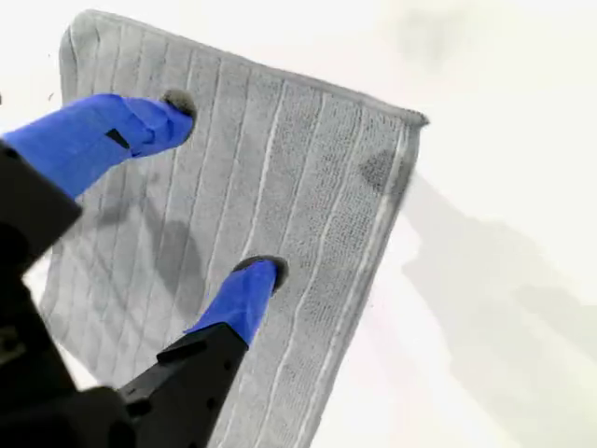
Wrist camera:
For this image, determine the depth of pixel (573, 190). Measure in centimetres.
15.3 centimetres
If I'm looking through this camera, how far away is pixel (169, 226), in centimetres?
27.8 centimetres
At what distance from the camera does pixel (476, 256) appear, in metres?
0.174 metres
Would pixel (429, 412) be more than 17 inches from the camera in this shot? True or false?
false
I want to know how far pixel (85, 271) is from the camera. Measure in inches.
13.6 inches
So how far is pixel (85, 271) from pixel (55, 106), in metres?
0.135 metres
